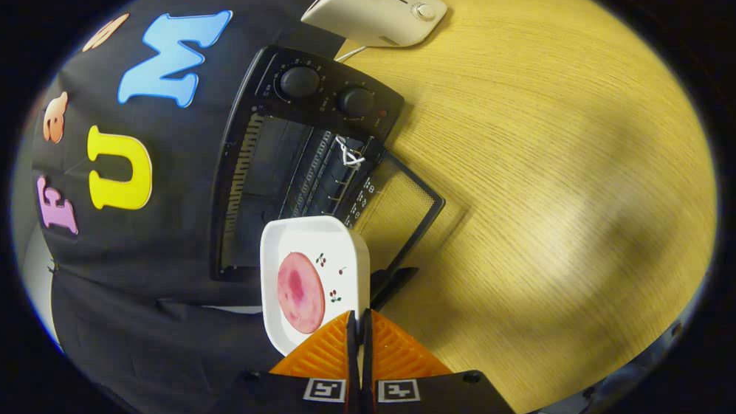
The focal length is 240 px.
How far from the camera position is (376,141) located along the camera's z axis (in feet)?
0.895

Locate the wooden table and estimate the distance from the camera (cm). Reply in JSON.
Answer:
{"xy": [553, 167], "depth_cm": 14.2}

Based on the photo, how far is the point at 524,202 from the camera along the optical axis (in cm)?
16.2

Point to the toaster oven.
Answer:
(302,167)

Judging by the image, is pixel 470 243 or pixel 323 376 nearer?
pixel 323 376

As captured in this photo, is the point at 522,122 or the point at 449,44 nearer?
the point at 522,122

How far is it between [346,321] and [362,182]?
0.202m

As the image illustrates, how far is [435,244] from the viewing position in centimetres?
22.5

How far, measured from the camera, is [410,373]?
0.238 ft

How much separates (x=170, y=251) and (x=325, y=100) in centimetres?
92.0

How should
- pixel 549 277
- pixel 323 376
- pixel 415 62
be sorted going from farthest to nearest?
pixel 415 62
pixel 549 277
pixel 323 376

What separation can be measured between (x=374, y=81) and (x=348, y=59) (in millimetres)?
337

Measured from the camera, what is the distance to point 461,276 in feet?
0.641

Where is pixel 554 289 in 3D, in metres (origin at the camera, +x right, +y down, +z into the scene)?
(0.141, 0.070, 0.126)

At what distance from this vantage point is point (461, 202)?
210 mm

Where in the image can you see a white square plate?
[339,256]

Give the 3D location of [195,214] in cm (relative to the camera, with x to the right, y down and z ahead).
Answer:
(-60.3, 2.3, 66.8)

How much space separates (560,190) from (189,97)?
812mm

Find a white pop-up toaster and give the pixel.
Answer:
(376, 9)

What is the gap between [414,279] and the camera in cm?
23.6

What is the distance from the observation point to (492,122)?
190mm
